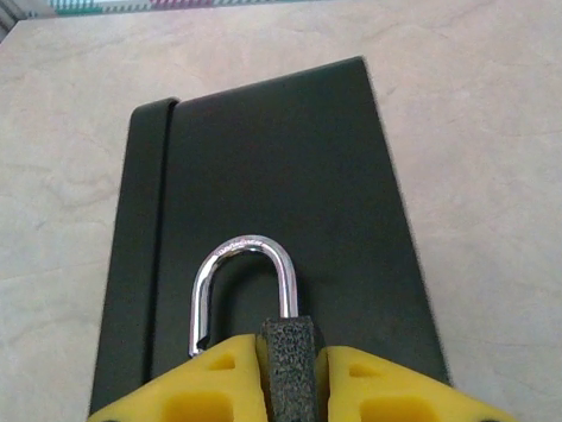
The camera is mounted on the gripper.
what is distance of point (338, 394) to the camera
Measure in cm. 7.1 cm.
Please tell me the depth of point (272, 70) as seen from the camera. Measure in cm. 42.6 cm.
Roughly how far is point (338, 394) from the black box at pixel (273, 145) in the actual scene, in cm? 9.0 cm.
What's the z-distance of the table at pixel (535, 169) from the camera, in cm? 30.1 cm.
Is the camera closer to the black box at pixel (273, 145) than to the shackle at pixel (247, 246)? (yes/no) No.
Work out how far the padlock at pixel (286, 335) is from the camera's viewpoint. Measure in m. 0.079 m.
